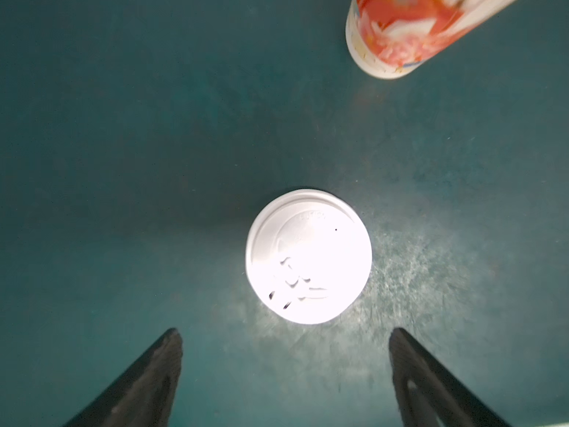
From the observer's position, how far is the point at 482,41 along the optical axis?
167 millimetres

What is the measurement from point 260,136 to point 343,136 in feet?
0.195

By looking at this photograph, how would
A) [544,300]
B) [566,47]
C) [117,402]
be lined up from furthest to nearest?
[544,300] → [566,47] → [117,402]

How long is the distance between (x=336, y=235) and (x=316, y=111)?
84mm

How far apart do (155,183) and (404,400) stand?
187 mm

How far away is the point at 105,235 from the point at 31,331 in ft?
0.324

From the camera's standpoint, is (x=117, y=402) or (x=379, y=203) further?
(x=379, y=203)

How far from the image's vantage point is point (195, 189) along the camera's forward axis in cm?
18.4

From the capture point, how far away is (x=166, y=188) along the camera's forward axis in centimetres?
18.5

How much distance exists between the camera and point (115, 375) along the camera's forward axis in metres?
0.203

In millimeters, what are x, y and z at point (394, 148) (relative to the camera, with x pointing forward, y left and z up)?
(177, -79, 44)

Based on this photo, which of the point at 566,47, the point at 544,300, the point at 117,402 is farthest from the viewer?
the point at 544,300

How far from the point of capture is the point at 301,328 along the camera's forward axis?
195 millimetres

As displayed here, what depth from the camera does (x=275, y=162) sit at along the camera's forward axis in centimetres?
18.1

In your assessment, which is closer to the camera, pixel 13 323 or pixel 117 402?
pixel 117 402

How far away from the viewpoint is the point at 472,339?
0.192m

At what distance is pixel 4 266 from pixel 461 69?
369mm

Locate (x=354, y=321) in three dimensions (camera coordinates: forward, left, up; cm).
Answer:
(19.3, -5.4, -7.8)

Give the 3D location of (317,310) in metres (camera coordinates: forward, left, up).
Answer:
(0.174, -0.023, -0.063)

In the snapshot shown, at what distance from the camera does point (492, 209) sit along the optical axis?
0.180 metres

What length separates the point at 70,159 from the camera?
18.4cm

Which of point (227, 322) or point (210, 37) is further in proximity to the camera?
point (227, 322)

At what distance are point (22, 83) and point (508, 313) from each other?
1.296 ft
